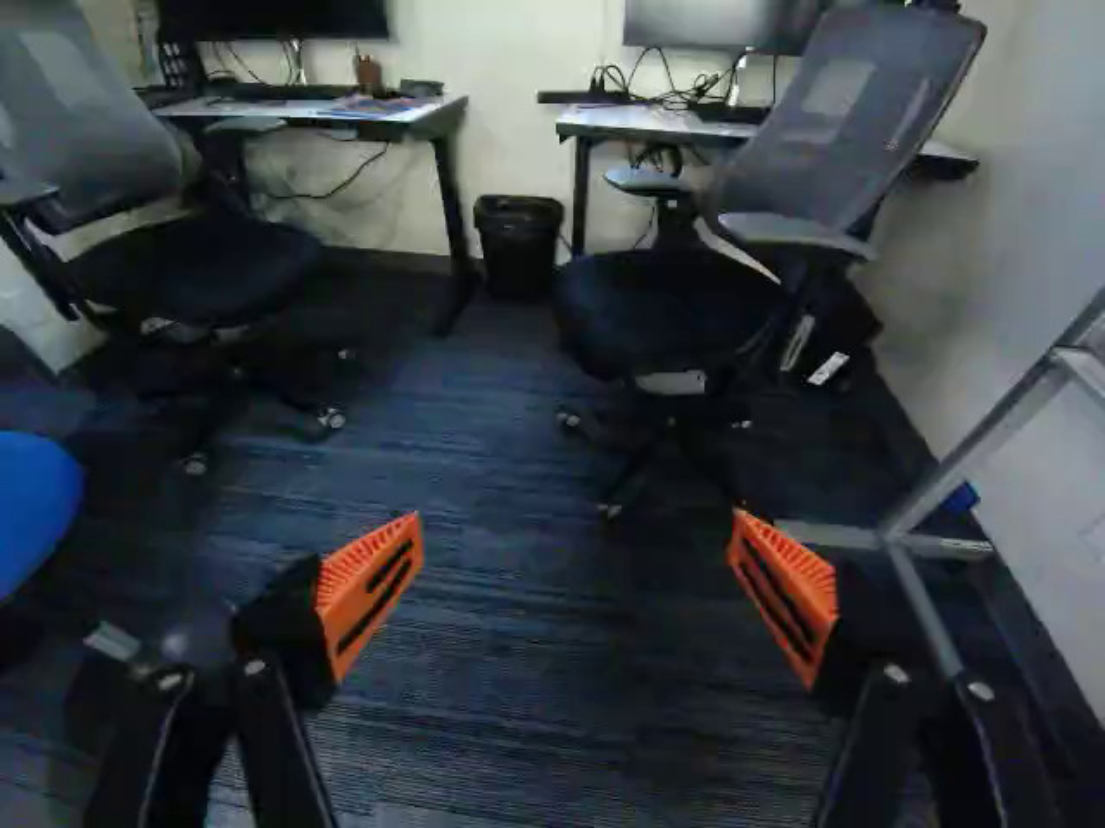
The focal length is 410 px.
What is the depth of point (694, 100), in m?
1.465
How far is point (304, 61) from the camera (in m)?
1.547
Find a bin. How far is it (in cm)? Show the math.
Position in the image: (520, 244)
Edges: (482, 248), (555, 248)
Size in pixels = 555 - 482 = 73 px
True size ~ 31.7 cm
Distance = focal length * true size / size in pixels = 410 * 31.7 / 73 = 178.0 cm
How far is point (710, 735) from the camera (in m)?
0.795
